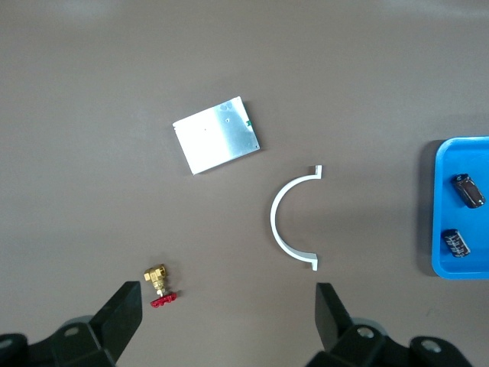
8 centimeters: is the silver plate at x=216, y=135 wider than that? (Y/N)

Y.

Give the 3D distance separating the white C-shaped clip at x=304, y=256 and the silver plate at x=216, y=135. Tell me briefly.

It comes to 27.9 centimeters.

